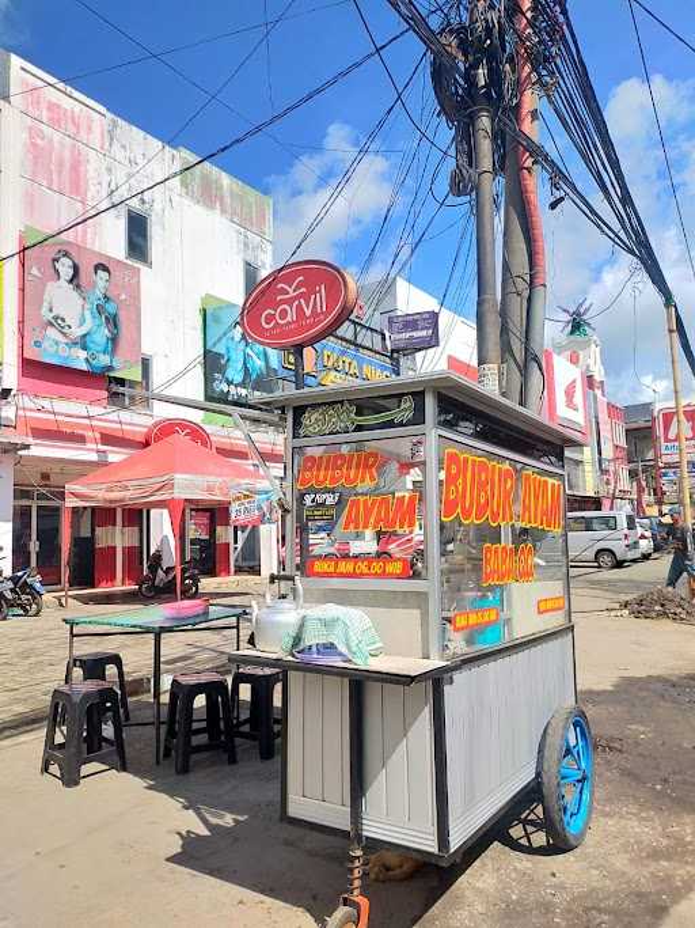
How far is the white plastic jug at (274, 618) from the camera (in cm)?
364.3
